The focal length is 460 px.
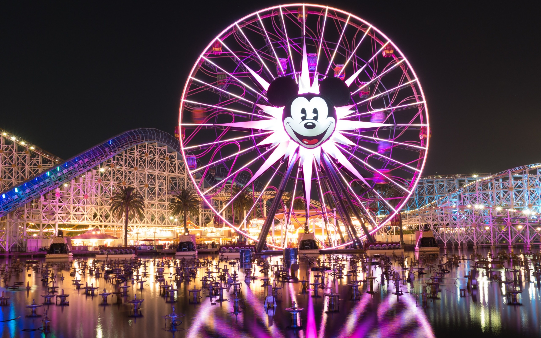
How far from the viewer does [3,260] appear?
4703cm

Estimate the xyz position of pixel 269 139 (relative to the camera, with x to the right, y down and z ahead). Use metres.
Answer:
(-0.06, -1.85, 28.70)

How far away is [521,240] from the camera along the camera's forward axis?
71750 millimetres

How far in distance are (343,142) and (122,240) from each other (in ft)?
161

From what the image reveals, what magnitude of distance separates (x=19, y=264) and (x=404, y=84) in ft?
107

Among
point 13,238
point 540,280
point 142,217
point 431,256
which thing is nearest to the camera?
point 540,280

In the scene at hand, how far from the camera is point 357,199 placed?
29734mm

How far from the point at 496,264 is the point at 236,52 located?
76.1 feet

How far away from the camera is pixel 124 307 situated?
17.1 m

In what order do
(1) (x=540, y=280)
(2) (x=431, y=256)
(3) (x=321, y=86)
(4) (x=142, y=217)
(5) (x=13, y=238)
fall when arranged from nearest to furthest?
(1) (x=540, y=280) → (3) (x=321, y=86) → (2) (x=431, y=256) → (5) (x=13, y=238) → (4) (x=142, y=217)

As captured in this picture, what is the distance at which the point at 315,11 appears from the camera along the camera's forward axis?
31406 mm

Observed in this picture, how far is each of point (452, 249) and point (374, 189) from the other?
32223mm

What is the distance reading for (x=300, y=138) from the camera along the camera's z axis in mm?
26969

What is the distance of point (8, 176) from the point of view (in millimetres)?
62562

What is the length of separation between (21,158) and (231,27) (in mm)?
44539

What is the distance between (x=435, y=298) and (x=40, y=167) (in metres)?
59.6

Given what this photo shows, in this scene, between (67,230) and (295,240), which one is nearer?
(295,240)

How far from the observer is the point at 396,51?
103 feet

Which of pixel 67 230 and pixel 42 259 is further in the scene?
pixel 67 230

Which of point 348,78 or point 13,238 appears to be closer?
point 348,78

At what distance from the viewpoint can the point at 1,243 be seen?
57.4 meters

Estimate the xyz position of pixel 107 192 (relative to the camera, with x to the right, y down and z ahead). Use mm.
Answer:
(-23456, 3329, 66188)

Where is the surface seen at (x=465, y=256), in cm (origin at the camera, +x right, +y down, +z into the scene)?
(1782, 803, 4197)
